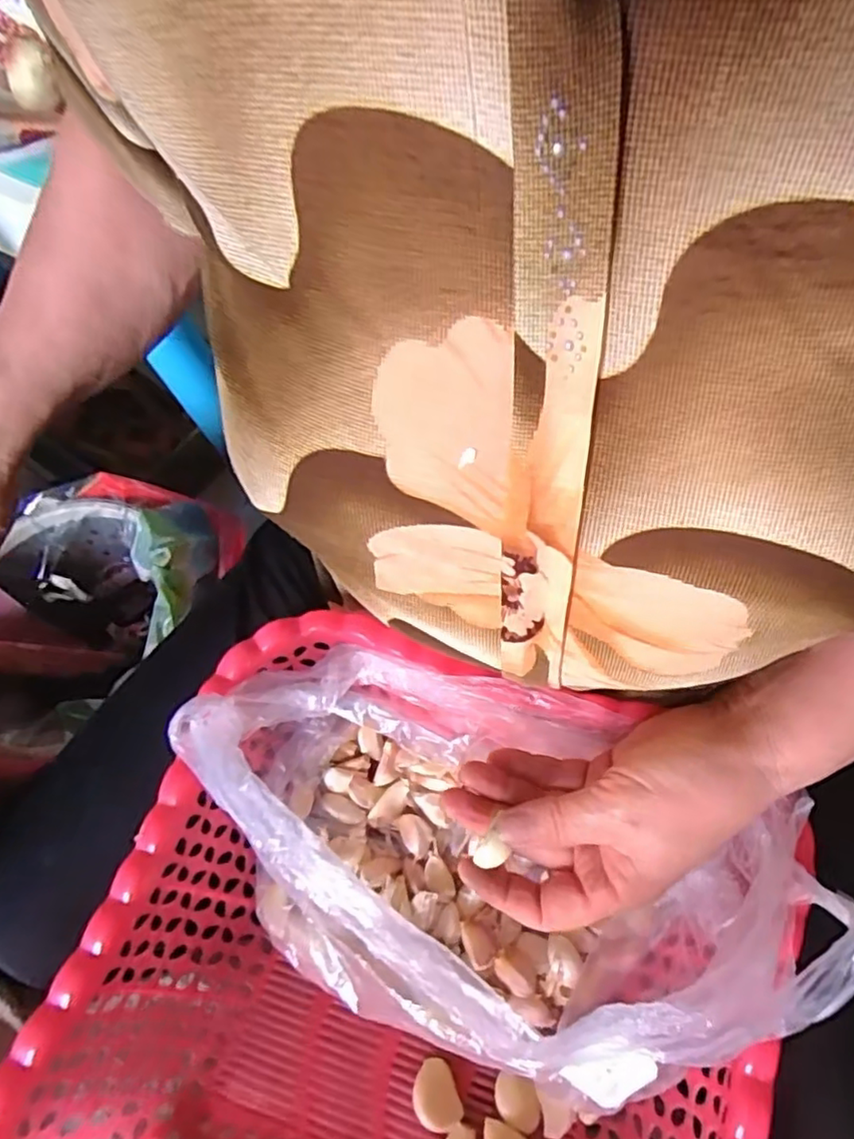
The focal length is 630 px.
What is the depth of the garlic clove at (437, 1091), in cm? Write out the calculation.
Edges: (426, 1058), (447, 1134)
True size: about 3.9 cm
Size in the image = sqrt((447 - 426)^2 + (1134 - 1058)^2) = 79 px
Distance from the camera = focal length * true size / size in the image = 630 * 3.9 / 79 = 31.1 cm
